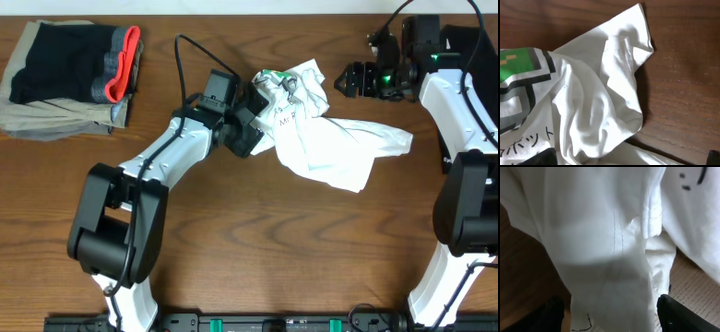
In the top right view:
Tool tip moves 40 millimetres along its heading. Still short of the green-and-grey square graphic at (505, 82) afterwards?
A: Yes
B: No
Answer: A
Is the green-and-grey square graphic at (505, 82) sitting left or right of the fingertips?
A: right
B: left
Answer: B
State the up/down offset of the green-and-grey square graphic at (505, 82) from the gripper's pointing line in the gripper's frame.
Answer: Up: 14 millimetres.
